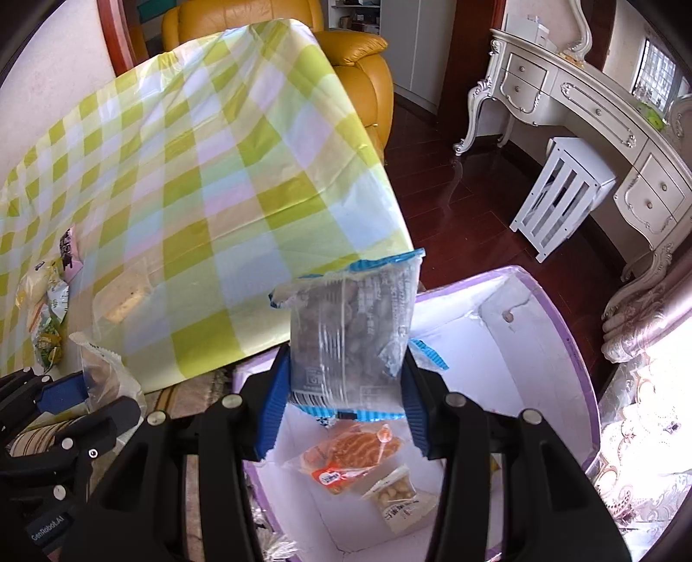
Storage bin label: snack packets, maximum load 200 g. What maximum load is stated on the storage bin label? 200 g
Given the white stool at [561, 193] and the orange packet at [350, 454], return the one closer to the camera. That would be the orange packet.
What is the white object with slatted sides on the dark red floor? It is a stool.
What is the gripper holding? A clear plastic packet with blue edges
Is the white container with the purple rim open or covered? The container is open at the top.
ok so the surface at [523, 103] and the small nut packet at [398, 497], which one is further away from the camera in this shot It would be the surface at [523, 103].
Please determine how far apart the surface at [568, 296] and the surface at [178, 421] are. It comes to 128.9 cm.
